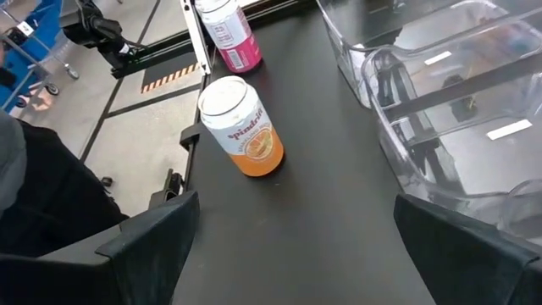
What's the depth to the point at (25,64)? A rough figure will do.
It's 118 inches away.
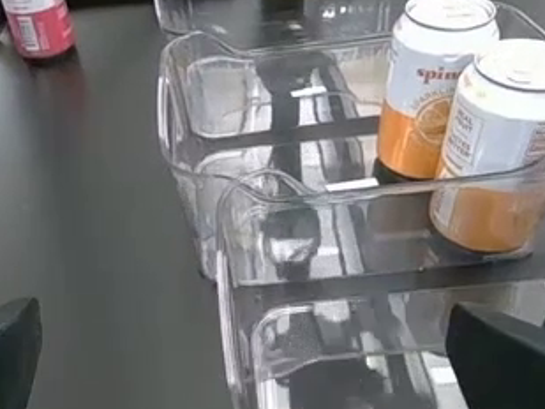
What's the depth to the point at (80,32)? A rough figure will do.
It's 27 inches away.
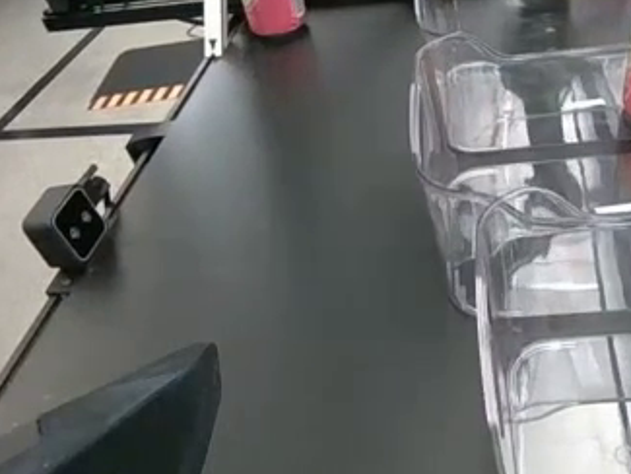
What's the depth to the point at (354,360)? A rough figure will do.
It's 15 inches away.
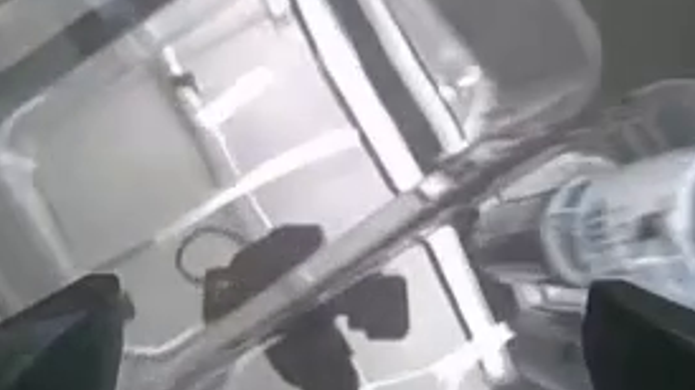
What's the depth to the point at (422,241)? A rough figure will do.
It's 16 inches away.
